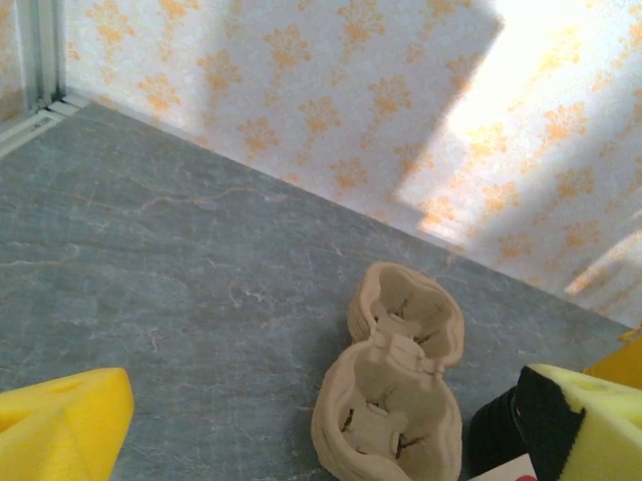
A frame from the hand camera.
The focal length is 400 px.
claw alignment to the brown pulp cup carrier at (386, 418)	54 millimeters right / 199 millimeters down
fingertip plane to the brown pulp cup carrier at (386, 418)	158 millimeters
